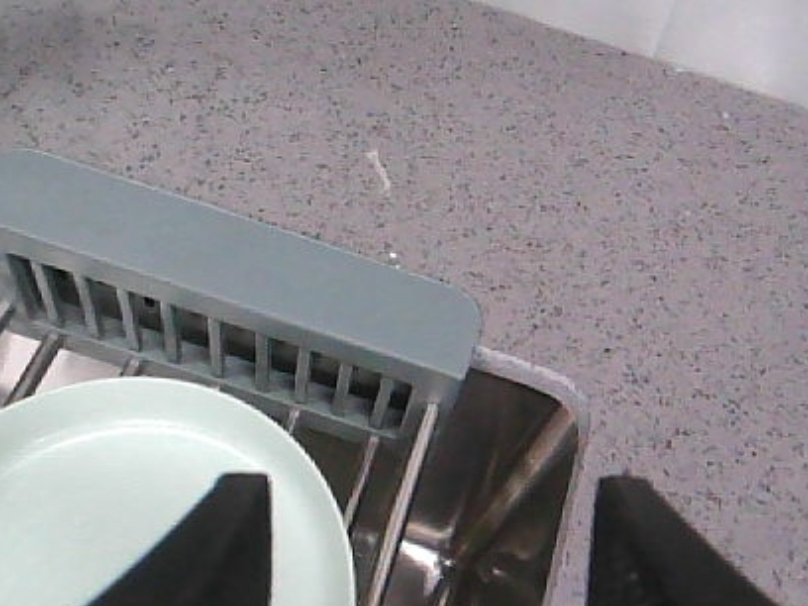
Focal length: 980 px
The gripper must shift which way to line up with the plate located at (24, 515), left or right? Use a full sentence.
The side of the gripper that the plate located at (24, 515) is on is the left.
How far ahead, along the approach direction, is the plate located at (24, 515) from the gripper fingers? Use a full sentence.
Looking down the gripper's axis, the fingertips are behind the plate located at (24, 515) by 21.2 cm.
